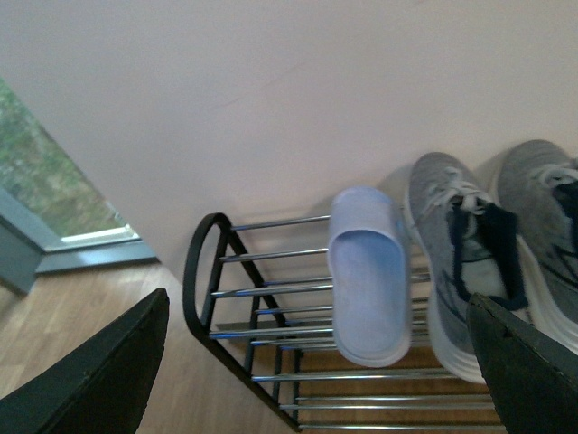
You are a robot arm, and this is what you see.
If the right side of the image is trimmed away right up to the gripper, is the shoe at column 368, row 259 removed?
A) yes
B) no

A)

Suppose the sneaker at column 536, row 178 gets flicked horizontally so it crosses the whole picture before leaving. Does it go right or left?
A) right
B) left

B)

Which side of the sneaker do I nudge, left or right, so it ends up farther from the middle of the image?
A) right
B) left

B)

